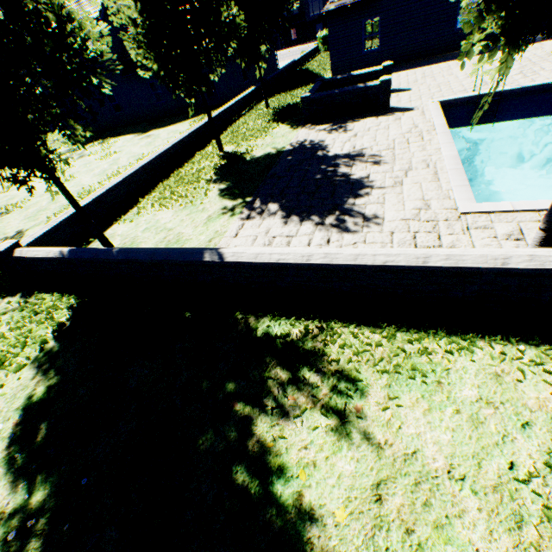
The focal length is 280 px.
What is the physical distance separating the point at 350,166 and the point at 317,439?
7184 millimetres

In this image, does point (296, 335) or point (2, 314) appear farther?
point (2, 314)

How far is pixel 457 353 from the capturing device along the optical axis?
3.38m

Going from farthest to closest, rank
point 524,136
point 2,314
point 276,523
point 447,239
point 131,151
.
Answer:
1. point 131,151
2. point 524,136
3. point 2,314
4. point 447,239
5. point 276,523

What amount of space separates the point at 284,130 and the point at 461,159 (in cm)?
753

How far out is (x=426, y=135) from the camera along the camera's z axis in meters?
8.35

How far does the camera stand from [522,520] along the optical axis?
2.25 meters

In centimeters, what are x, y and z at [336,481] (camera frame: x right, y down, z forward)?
(60, 204, 273)

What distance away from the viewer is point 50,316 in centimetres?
580

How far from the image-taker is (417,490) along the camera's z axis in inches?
100

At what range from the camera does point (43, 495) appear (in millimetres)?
3266

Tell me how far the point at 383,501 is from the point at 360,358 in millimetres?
1473

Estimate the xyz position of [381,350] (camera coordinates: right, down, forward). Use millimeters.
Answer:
(1391, 982, 3633)

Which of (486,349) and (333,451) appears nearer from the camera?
(333,451)

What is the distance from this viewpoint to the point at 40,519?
10.1 feet

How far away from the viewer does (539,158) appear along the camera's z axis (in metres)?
10.2

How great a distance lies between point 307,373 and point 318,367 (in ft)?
0.56

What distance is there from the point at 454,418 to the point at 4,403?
6.44 m

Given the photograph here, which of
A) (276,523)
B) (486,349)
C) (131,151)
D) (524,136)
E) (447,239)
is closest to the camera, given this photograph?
(276,523)

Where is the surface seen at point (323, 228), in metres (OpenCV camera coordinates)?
(1.04, -1.04, 6.00)

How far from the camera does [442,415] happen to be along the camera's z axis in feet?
9.64

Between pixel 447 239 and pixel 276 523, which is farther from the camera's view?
pixel 447 239

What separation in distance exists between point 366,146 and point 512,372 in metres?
7.77
